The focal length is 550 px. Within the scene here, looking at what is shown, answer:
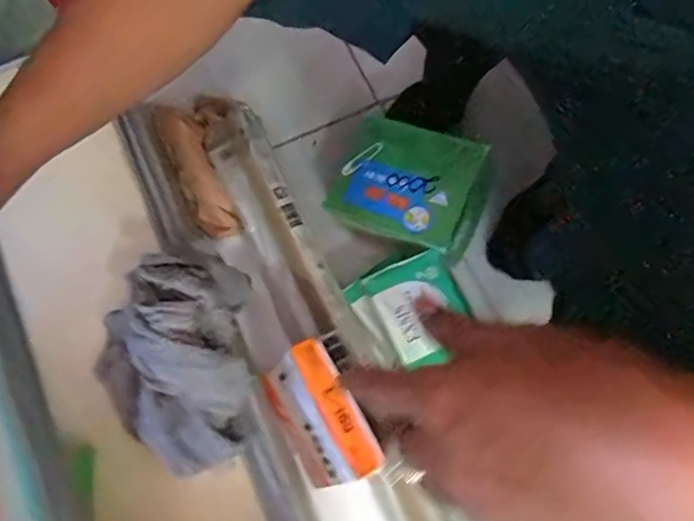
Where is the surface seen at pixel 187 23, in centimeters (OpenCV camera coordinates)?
(-9.5, -14.1, 32.5)

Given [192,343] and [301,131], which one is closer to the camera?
[192,343]

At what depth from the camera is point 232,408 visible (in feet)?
1.355

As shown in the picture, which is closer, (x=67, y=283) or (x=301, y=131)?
(x=67, y=283)

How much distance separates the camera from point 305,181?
605mm

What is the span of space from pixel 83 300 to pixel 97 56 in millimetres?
215

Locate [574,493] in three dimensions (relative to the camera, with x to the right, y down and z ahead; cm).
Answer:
(6.5, 6.7, 15.9)

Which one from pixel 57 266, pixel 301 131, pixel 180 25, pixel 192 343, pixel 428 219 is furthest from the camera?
pixel 301 131

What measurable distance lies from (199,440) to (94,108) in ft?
0.795

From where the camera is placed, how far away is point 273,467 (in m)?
0.434

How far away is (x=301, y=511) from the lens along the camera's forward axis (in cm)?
43.2

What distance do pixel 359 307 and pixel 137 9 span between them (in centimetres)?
30.4

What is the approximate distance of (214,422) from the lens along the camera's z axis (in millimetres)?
415

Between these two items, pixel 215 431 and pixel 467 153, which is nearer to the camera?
pixel 215 431

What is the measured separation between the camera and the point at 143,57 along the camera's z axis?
0.329 m

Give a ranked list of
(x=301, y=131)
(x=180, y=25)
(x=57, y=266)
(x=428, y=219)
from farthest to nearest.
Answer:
(x=301, y=131) → (x=428, y=219) → (x=57, y=266) → (x=180, y=25)

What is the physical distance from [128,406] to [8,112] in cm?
22.6

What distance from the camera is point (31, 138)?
32.7 centimetres

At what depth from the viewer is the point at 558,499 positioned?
164 millimetres

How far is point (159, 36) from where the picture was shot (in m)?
0.324

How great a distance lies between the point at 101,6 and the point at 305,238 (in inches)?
10.29

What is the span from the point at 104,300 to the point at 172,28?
243 mm

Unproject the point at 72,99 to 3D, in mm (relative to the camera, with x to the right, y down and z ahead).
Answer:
(-165, -97, 327)
